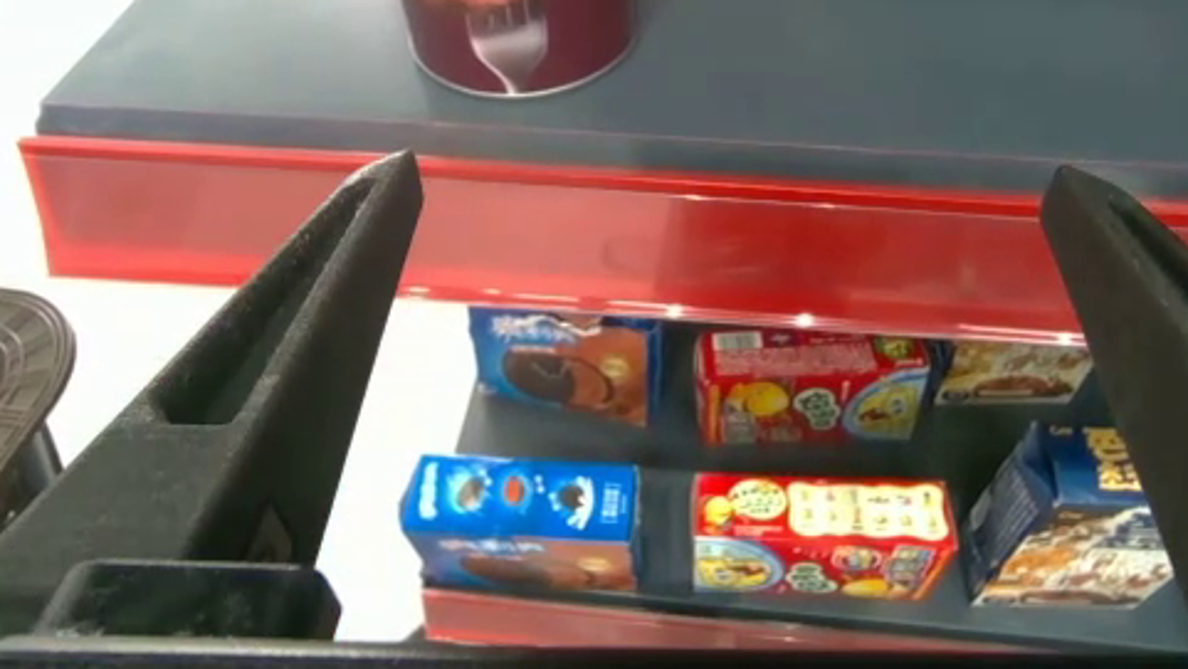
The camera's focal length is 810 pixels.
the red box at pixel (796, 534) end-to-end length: 6.1 in
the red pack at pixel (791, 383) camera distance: 22.1 in
